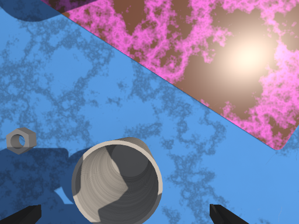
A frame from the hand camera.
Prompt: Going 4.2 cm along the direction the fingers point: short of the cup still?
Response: Yes

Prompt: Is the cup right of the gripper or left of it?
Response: Left

